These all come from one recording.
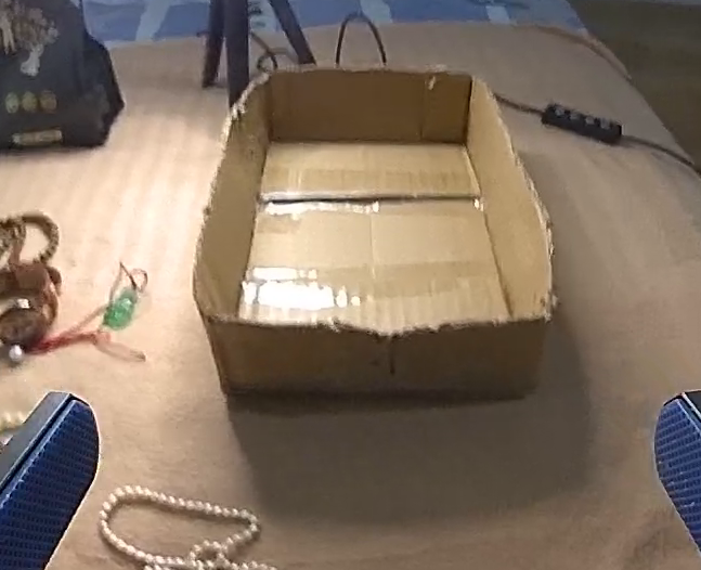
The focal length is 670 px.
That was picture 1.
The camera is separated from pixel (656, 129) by 54.9cm.
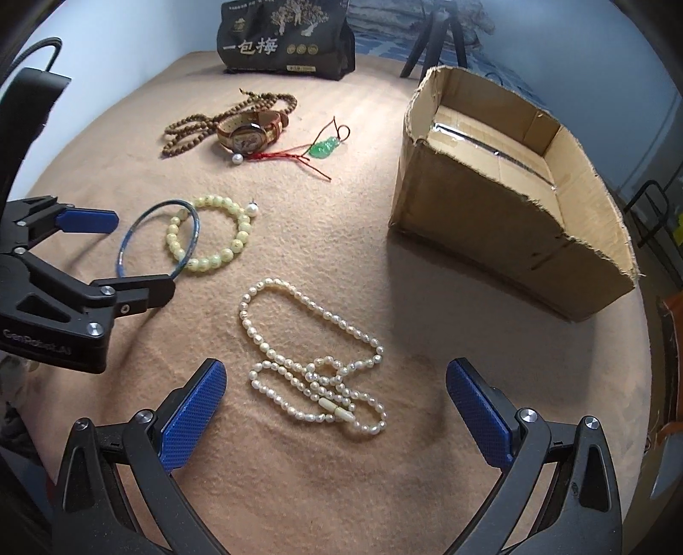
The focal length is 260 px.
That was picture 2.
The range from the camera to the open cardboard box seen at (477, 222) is 10.9cm.
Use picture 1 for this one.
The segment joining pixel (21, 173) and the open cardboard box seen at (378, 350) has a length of 36.5cm.
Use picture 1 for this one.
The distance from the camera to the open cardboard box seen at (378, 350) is 29.5cm.
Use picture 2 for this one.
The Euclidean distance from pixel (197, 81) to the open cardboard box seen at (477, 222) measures 48.9cm.
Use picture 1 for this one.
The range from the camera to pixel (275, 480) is 30.5cm.
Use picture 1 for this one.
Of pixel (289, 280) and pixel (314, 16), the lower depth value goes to pixel (289, 280).
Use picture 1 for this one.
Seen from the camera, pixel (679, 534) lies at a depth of 27.2cm.
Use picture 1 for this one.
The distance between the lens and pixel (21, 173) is 49.5cm.
